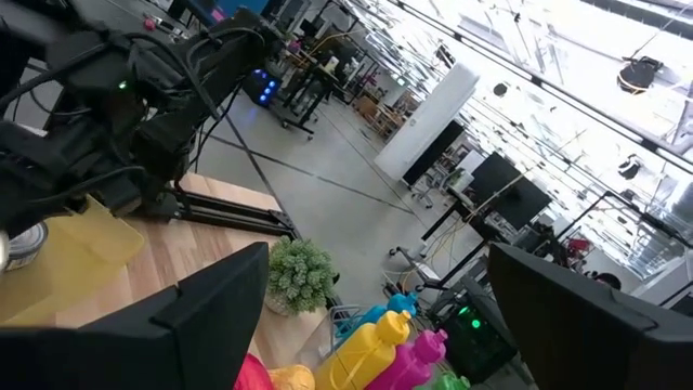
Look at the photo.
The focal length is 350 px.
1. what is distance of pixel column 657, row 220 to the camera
~4.09 metres
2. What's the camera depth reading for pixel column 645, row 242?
~4.13 metres
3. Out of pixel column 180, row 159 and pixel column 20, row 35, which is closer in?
Pixel column 180, row 159
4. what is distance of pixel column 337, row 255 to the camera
~3.04 metres
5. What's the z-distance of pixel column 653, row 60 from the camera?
~3.36 metres
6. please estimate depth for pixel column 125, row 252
~0.51 metres
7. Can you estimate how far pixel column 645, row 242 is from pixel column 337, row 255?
~3.79 metres
